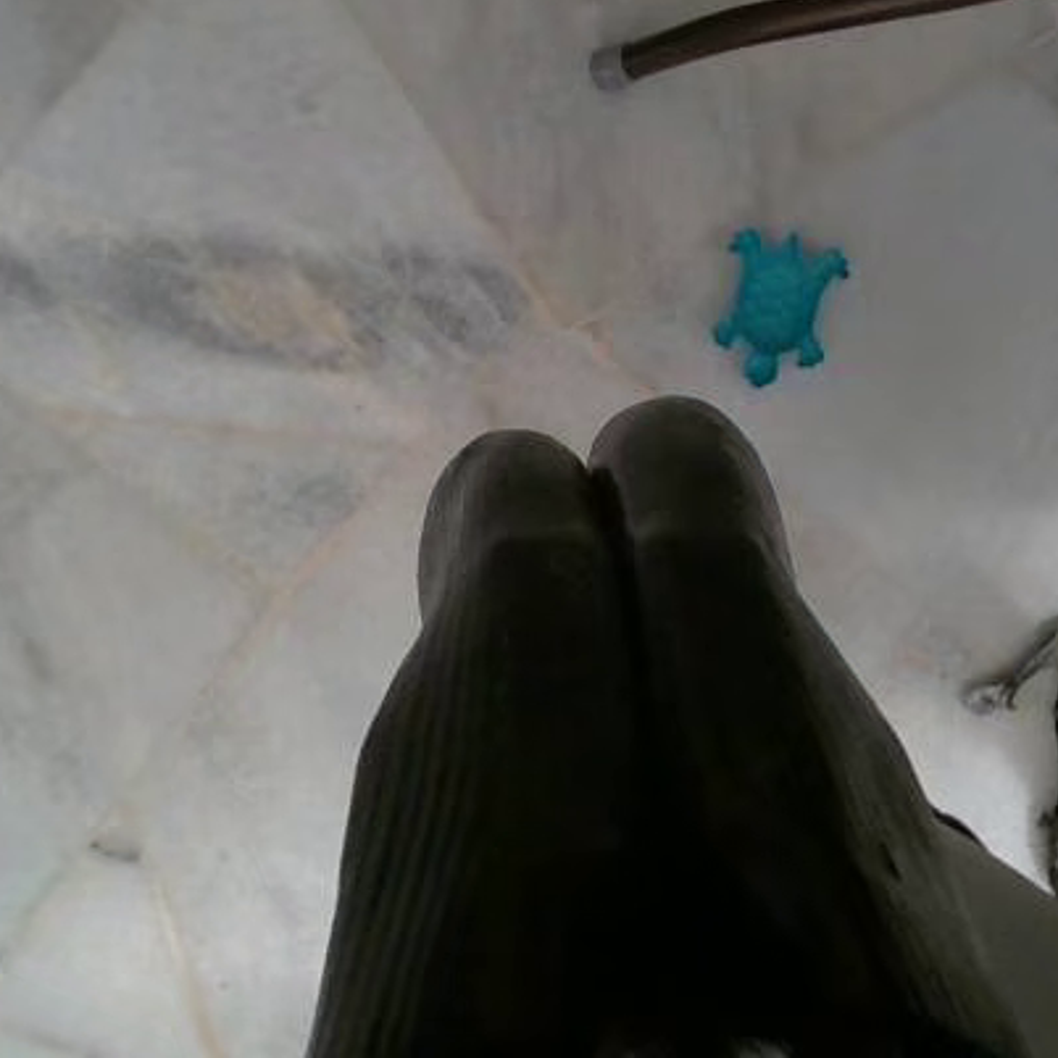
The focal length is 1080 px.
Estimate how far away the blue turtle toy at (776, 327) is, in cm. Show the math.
Physical span ≈ 8.9 cm
Endpoints: (766, 382), (794, 235)
Apparent span = √((794 − 766)² + (382 − 235)²) = 150 px
Depth = focal length × physical span / apparent span = 1080 × 8.9 / 150 = 64.1 cm
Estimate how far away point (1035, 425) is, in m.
0.633
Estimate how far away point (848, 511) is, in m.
0.636
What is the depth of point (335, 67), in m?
0.677
